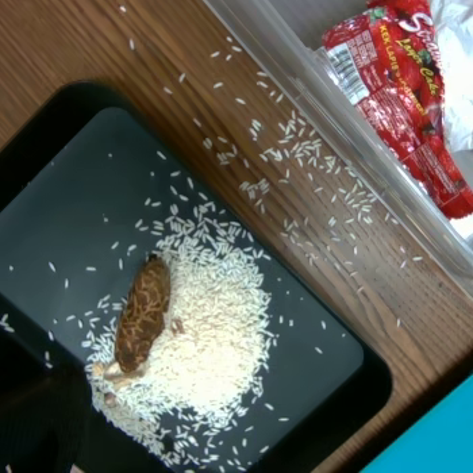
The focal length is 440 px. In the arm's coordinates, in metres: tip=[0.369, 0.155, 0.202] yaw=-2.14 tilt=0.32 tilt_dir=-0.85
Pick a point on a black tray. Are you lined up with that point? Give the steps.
Black tray: pixel (97, 164)
Going straight down, the gripper lands at: (273, 236)
Error right in the image ≈ -0.112 m
Error up in the image ≈ 0.047 m
Image right, in the arm's axes = (cos(yaw), sin(yaw)) = (cos(-2.14), sin(-2.14)) = (-0.539, -0.842)
Image up, in the arm's axes = (-sin(yaw), cos(yaw)) = (0.842, -0.539)
Move = error right × image right + error up × image up = -0.112 × (-0.539, -0.842) + 0.047 × (0.842, -0.539) = (0.100, 0.069) m
Target = tip + move = (0.369, 0.155) + (0.100, 0.069) = (0.469, 0.224) m
Distance to move = √(0.100² + 0.069²) = 0.121 m
Lined up (within 0.02 m)? 0.121 ≥ 0.02, so no
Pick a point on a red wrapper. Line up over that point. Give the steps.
Red wrapper: pixel (383, 47)
Going straight down, the gripper lands at: (273, 236)
Error right in the image ≈ 0.060 m
Error up in the image ≈ 0.113 m
Image right, in the arm's axes = (cos(yaw), sin(yaw)) = (cos(-2.14), sin(-2.14)) = (-0.539, -0.842)
Image up, in the arm's axes = (-sin(yaw), cos(yaw)) = (0.842, -0.539)
Move = error right × image right + error up × image up = 0.060 × (-0.539, -0.842) + 0.113 × (0.842, -0.539) = (0.063, -0.111) m
Target = tip + move = (0.369, 0.155) + (0.063, -0.111) = (0.432, 0.044) m
Distance to move = √(0.063² + (-0.111)²) = 0.128 m
Lined up already (within 0.02 m)? 0.128 ≥ 0.02, so no
